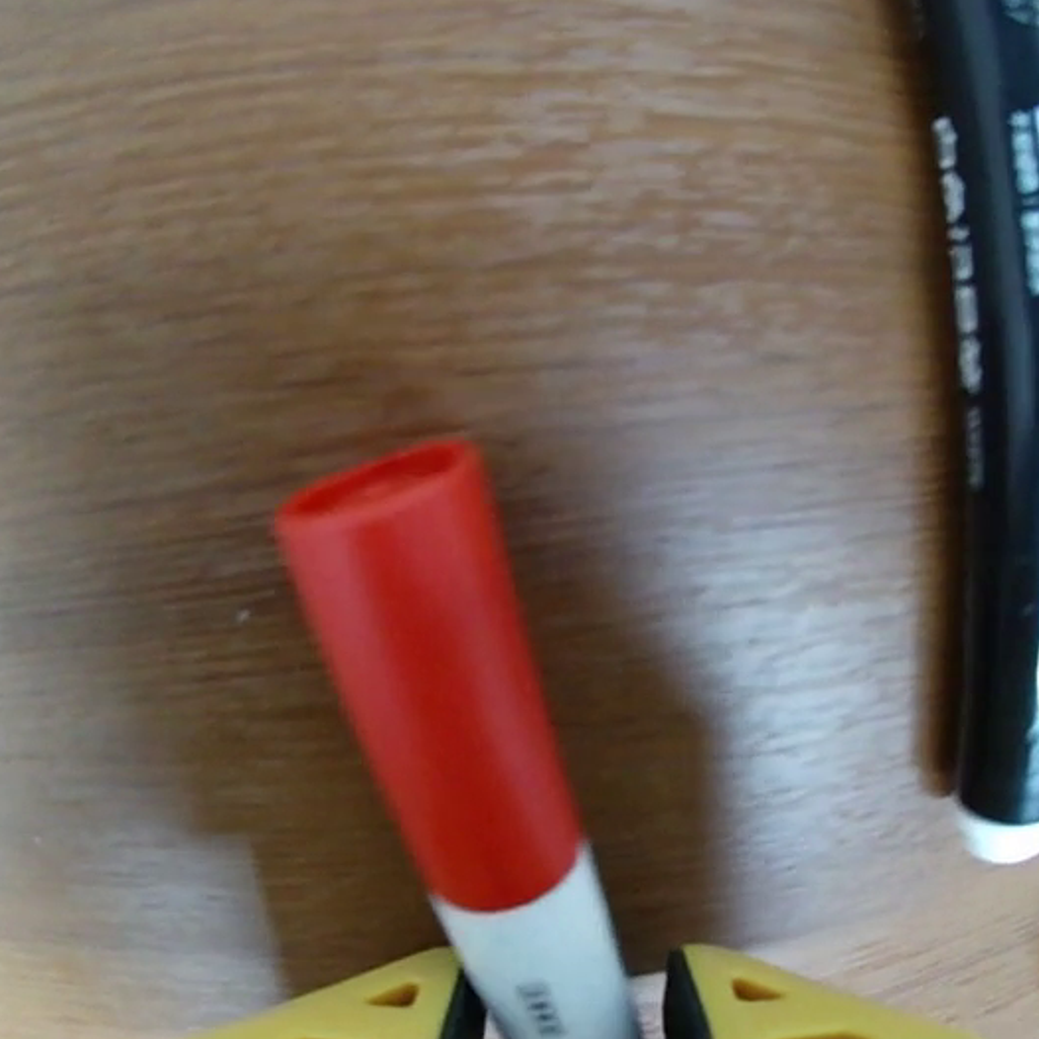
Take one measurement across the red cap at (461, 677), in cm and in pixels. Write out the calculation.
Real size ≈ 1.5 cm
Opposite edges: (347, 715), (529, 655)
Size in the image = sqrt((529 - 347)^2 + (715 - 655)^2) = 192 px
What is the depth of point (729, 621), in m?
0.081
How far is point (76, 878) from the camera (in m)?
0.077
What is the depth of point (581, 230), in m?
0.067
